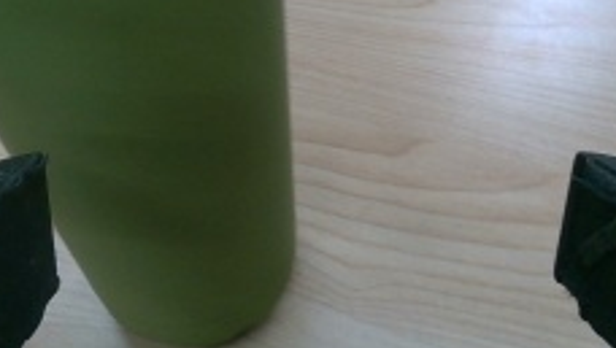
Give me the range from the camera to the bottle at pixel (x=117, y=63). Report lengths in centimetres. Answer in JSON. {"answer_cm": 10.7}
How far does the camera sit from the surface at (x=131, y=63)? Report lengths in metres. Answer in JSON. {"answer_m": 0.108}
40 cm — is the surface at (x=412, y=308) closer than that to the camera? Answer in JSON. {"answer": true}
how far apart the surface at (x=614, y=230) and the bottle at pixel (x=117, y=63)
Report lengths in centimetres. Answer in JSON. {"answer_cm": 8.5}
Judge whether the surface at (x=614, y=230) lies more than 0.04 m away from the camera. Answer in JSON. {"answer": true}
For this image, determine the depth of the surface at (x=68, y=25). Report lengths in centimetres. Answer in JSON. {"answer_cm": 10.0}
